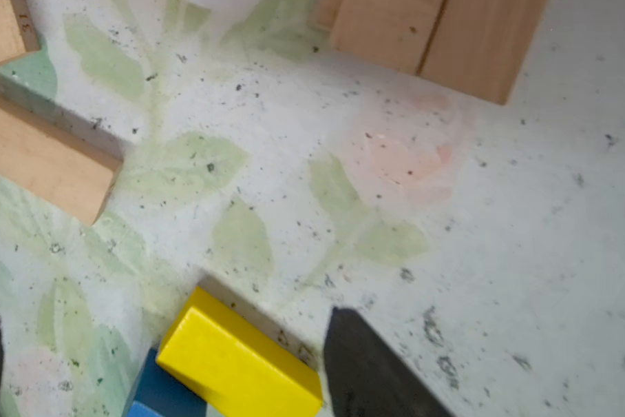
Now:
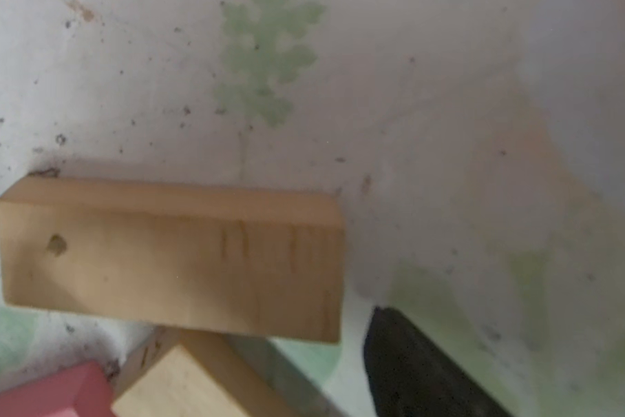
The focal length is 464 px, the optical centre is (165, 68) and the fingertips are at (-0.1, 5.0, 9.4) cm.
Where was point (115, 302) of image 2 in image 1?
out of view
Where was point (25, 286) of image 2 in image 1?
out of view
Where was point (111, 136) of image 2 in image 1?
out of view
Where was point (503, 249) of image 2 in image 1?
out of view
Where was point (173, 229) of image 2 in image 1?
out of view
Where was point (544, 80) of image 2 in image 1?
out of view
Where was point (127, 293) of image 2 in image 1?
out of view
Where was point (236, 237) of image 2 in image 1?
out of view
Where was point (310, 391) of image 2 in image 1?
[51, 105]
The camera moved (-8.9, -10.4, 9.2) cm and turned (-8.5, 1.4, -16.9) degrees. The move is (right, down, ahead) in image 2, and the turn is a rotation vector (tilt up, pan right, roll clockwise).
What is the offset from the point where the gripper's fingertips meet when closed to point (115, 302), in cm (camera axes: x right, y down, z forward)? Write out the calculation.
Match in image 1: out of view, so can't triangulate
Estimated depth ≈ 10.4 cm
Right of the camera ≈ -1.1 cm
Down from the camera ≈ 4.9 cm
From the fingertips = (right, down, depth) - fingertips = (-1.1, 4.9, 10.4) - (-0.1, 5.0, 9.4) = (-1.0, -0.1, 1.0) cm
Between the fingers? maybe
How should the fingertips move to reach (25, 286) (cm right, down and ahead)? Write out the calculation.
Match in image 1: out of view, so can't triangulate
Estimated depth ≈ 10.7 cm
Right of the camera ≈ -3.2 cm
Down from the camera ≈ 4.7 cm
From the fingertips = (right, down, depth) - fingertips = (-3.2, 4.7, 10.7) - (-0.1, 5.0, 9.4) = (-3.1, -0.3, 1.3) cm
Between the fingers? maybe
